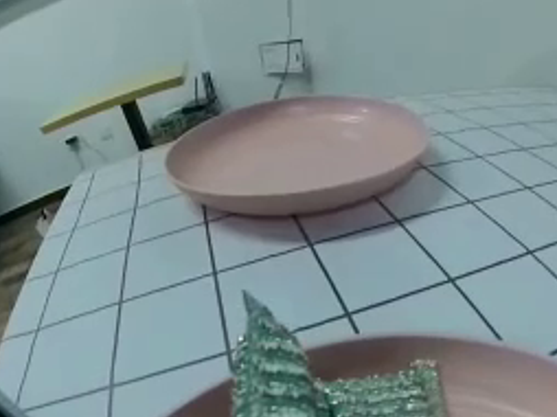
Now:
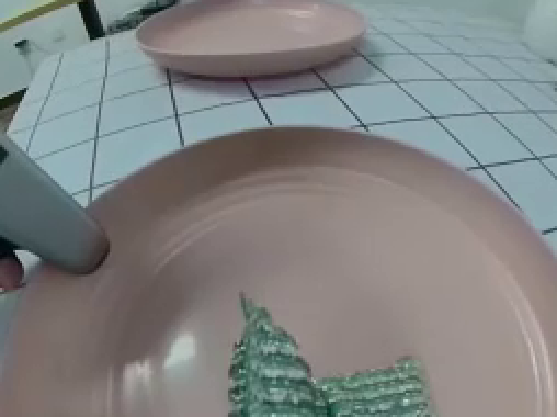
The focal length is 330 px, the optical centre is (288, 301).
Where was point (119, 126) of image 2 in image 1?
[148, 285]
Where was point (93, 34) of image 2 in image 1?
[136, 136]
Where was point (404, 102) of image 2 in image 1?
[490, 232]
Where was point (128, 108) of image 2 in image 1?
[159, 258]
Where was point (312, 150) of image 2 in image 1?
[405, 364]
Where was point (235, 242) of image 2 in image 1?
out of view
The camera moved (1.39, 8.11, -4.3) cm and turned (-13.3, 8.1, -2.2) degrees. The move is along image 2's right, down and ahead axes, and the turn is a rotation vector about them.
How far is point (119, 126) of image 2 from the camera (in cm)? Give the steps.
Match in image 1: (148, 285)
Lens distortion: too large to triangulate
Estimated depth ≈ 23.6 cm
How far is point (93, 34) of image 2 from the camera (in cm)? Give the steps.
Match in image 1: (136, 136)
Lens distortion: too large to triangulate
Estimated depth ≈ 105.6 cm
